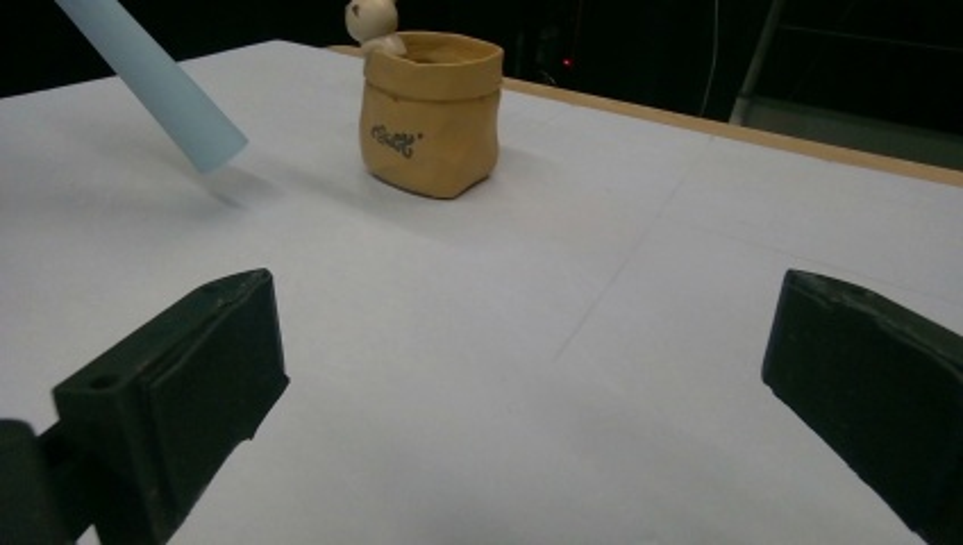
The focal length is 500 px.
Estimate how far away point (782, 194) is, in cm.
30.6
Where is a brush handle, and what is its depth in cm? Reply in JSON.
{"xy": [153, 76], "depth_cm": 23.7}
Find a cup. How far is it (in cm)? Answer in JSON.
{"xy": [432, 110], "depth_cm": 25.9}
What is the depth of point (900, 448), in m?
0.068
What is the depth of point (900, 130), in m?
1.324
